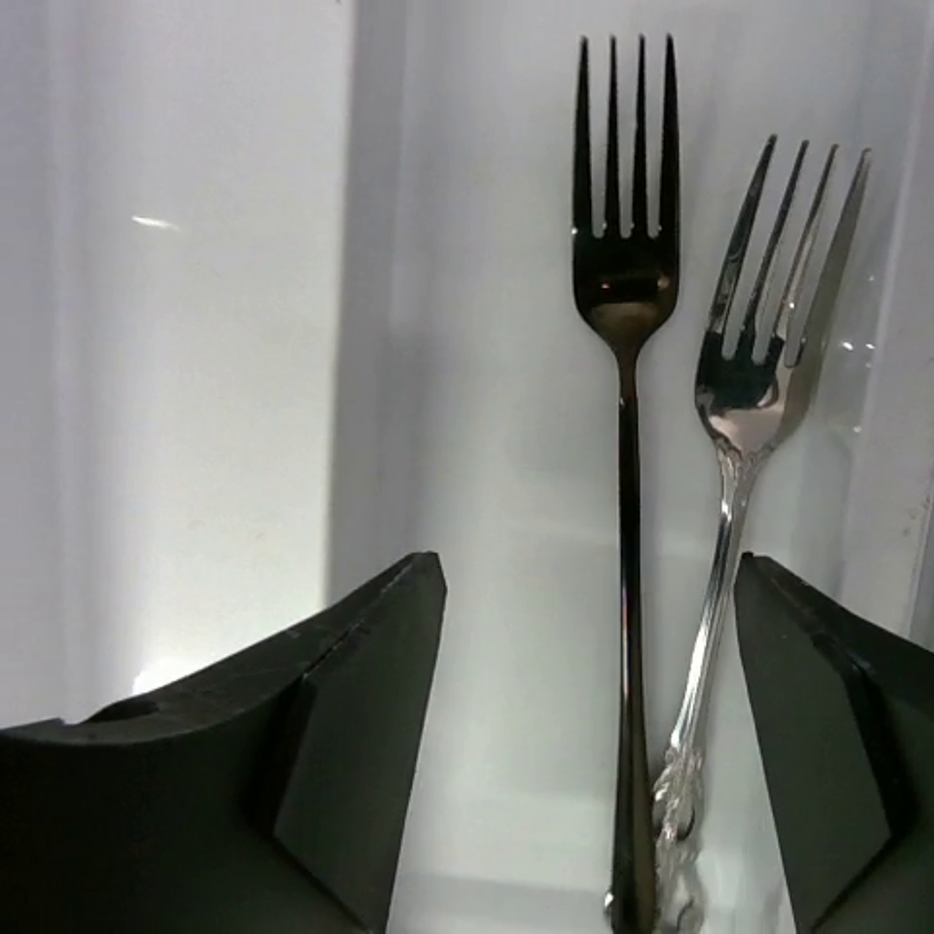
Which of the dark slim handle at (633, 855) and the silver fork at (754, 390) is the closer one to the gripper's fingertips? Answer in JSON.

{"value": "silver fork"}

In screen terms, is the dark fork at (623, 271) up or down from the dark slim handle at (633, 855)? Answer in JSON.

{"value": "up"}

